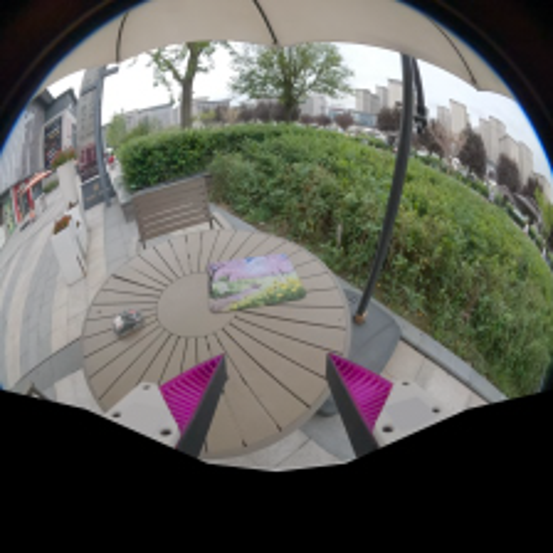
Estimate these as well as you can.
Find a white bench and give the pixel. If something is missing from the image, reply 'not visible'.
not visible
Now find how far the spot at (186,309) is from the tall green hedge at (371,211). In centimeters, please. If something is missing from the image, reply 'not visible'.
154.3 cm
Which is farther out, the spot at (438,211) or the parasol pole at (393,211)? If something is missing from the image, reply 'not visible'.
the spot at (438,211)
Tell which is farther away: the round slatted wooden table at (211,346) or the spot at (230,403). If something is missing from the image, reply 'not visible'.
the round slatted wooden table at (211,346)
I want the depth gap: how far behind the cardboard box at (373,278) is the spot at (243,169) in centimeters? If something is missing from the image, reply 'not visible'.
not visible
